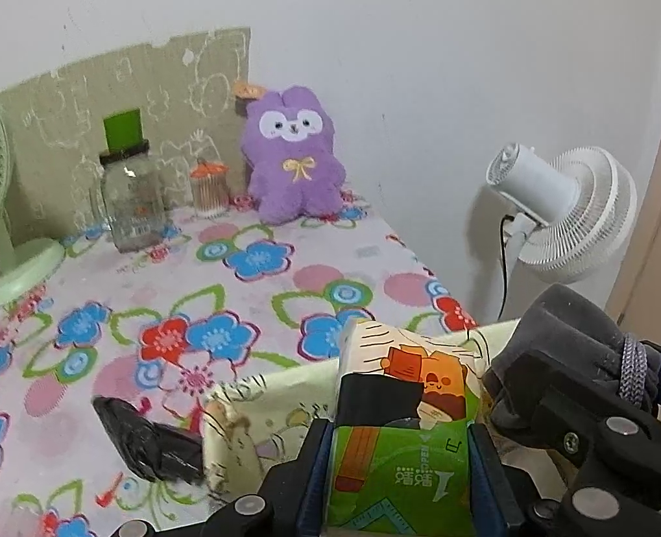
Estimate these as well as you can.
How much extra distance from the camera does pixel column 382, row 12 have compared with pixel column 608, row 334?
Roughly 464 millimeters.
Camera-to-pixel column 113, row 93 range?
Roughly 519 millimeters.
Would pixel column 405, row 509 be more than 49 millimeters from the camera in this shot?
Yes.
